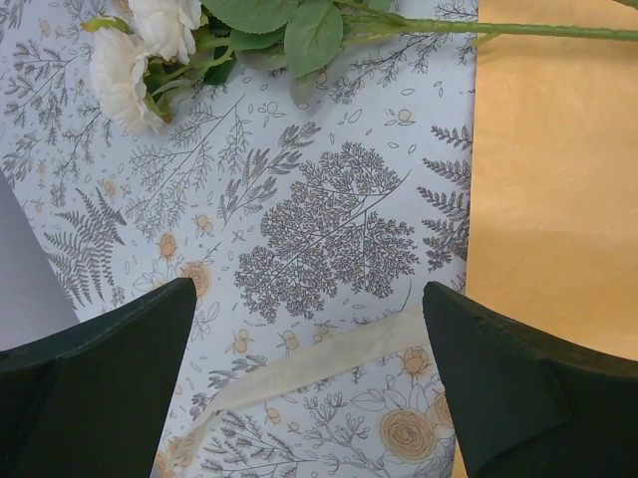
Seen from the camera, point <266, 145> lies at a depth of 28.5cm.
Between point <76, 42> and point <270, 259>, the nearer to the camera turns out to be point <270, 259>.
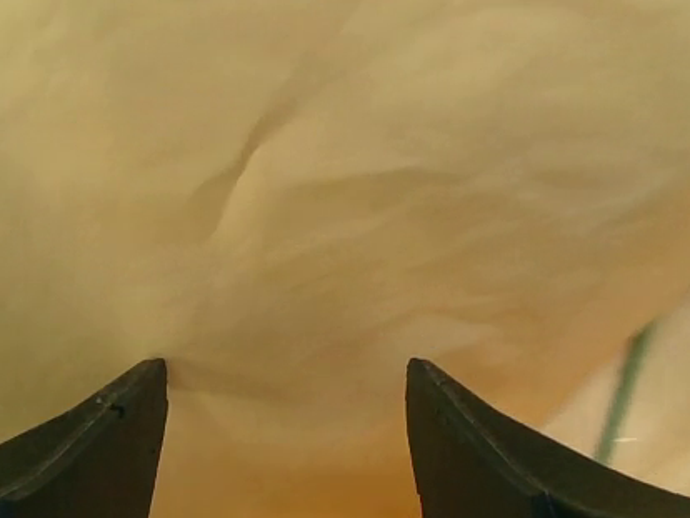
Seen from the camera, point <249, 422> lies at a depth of 15.7cm.
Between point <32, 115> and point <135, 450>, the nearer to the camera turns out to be point <135, 450>.
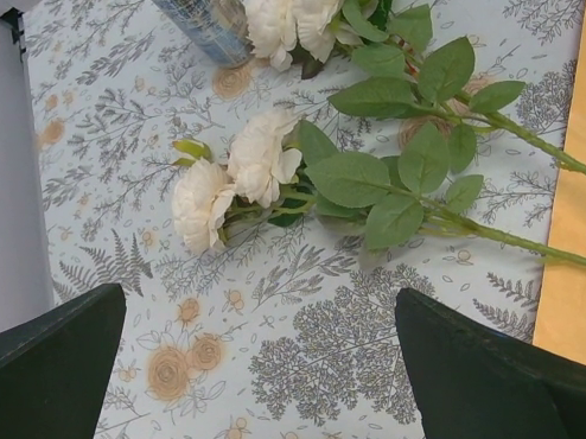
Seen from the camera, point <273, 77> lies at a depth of 41.0cm.
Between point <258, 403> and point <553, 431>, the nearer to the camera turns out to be point <553, 431>.
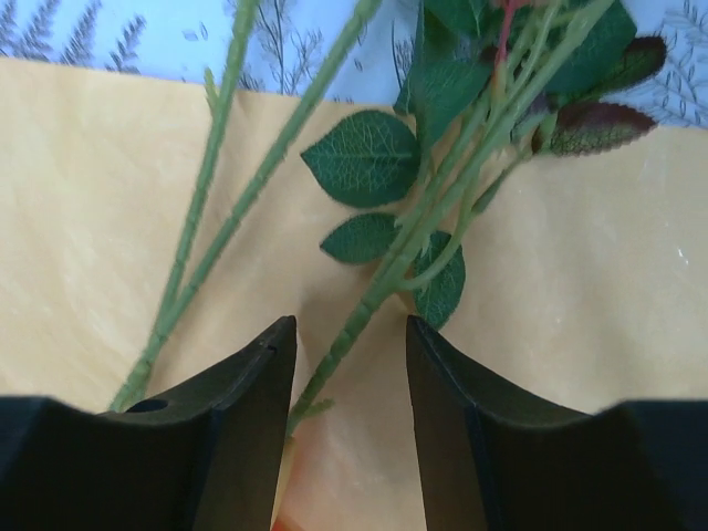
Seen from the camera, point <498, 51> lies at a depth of 11.6cm.
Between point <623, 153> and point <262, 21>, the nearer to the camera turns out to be point <623, 153>.
